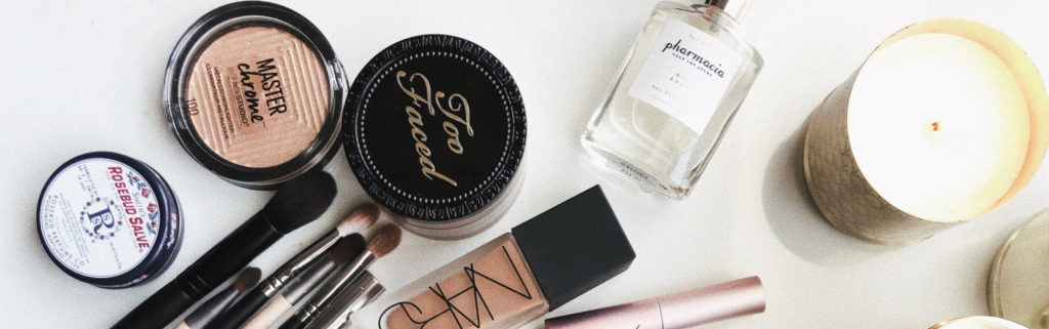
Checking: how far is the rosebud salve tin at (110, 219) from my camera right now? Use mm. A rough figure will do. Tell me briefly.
Close to 367 mm.
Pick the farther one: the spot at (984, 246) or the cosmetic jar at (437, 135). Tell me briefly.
The spot at (984, 246) is the farther one.
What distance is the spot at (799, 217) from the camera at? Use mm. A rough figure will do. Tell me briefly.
Roughly 378 mm from the viewpoint.
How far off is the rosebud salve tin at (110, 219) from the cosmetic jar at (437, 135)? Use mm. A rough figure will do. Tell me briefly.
141 mm or so.
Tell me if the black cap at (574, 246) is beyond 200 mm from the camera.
yes
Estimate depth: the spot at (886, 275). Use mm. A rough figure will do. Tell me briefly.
Approximately 377 mm.
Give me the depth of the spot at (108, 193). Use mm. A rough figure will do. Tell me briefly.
I'd estimate 366 mm.
